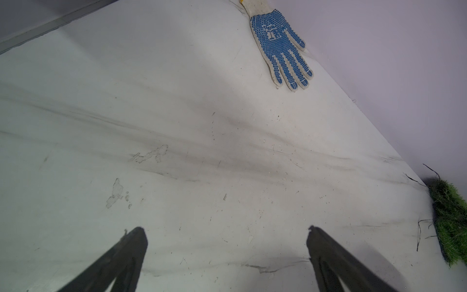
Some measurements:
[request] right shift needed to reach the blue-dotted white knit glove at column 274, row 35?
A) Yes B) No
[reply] A)
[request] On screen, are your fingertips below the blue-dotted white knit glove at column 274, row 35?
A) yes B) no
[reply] A)
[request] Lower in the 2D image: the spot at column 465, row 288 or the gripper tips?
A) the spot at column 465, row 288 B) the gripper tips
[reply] A)
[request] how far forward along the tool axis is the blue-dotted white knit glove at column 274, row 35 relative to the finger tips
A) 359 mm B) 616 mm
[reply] A)
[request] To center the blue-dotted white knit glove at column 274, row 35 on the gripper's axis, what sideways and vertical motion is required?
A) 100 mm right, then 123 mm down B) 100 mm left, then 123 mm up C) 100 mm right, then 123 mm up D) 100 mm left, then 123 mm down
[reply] C)
